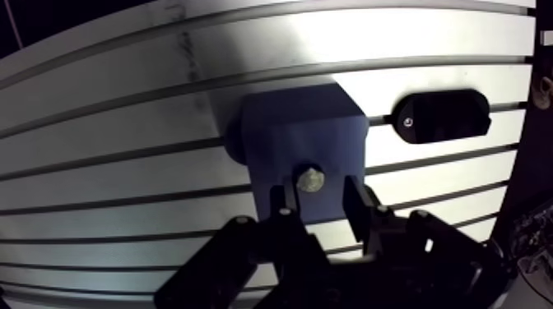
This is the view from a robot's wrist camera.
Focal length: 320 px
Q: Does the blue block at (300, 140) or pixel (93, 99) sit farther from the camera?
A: pixel (93, 99)
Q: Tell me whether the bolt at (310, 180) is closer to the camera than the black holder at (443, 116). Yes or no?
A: yes
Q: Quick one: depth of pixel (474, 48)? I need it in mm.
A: around 222 millimetres
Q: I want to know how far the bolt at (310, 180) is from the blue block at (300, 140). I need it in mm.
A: around 27 millimetres
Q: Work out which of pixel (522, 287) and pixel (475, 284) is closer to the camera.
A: pixel (475, 284)
